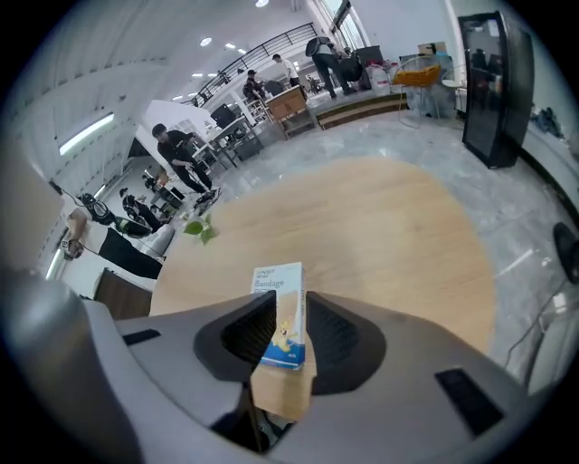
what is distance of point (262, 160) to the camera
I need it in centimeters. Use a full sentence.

The distance between the lens and point (262, 160) is 222.9 centimeters.

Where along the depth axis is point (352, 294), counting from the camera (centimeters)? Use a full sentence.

Point (352, 294) appears at a camera distance of 15.4 centimeters.

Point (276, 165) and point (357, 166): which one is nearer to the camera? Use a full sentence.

Between point (276, 165) and point (357, 166), the one closer to the camera is point (357, 166).

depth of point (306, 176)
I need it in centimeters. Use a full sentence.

The estimated depth of point (306, 176) from the camera is 35.4 centimeters.

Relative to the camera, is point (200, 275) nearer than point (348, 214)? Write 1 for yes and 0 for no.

0

